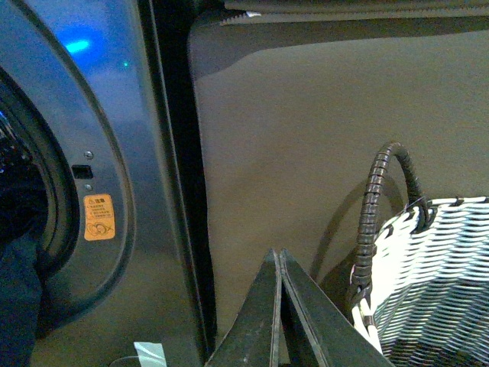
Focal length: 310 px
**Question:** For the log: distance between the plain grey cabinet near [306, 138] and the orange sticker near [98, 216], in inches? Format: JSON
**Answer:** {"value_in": 9.7}

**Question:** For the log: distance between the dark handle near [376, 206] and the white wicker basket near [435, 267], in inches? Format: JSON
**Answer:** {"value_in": 9.3}

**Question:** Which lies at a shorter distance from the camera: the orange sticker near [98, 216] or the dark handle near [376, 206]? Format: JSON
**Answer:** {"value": "dark handle"}

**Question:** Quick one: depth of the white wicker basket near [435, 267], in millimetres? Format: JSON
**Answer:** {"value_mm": 371}

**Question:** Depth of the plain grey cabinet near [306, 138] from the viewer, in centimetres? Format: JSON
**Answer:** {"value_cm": 29.8}

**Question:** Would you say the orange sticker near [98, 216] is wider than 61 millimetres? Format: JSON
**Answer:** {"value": false}

